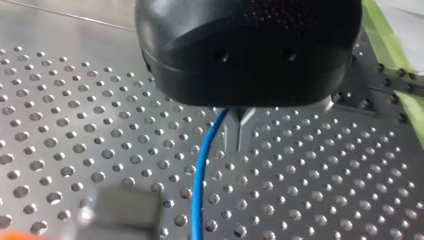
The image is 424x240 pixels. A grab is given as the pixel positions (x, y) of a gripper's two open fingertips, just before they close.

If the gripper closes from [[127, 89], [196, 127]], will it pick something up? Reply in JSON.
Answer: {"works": false, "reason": "misses"}

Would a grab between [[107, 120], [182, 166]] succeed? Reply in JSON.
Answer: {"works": false, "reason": "misses"}

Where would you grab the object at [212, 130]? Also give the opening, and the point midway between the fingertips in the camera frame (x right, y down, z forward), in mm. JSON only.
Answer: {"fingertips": [[178, 161], [222, 173]], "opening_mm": 28, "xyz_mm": [-9, 24, 188]}

